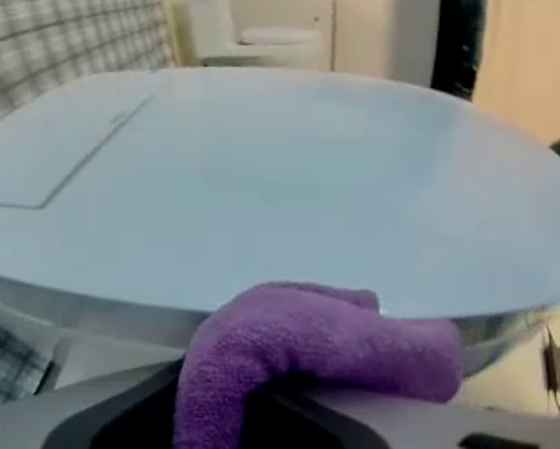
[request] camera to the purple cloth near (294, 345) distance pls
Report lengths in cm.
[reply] 8.6
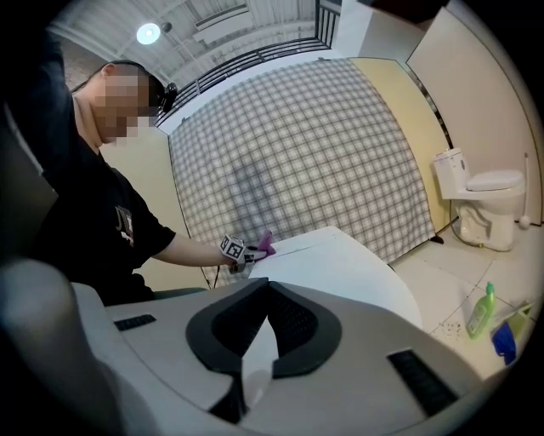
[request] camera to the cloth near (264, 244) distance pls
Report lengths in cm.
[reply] 57.8
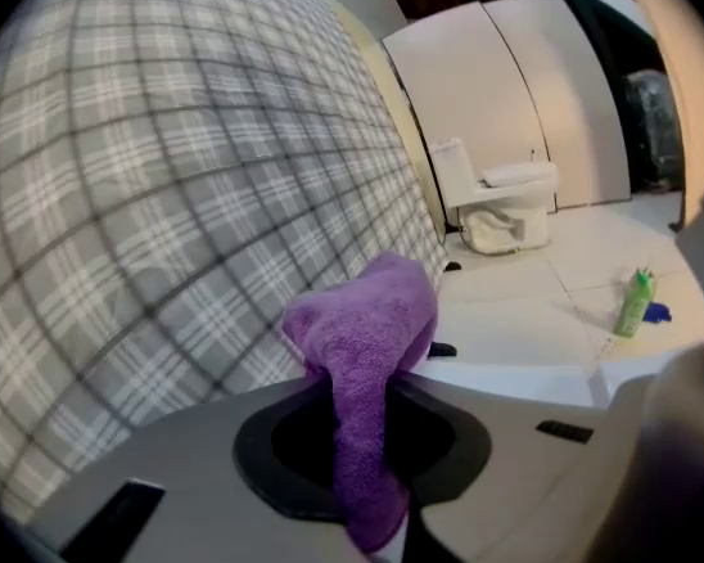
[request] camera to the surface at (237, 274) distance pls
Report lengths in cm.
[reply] 17.3
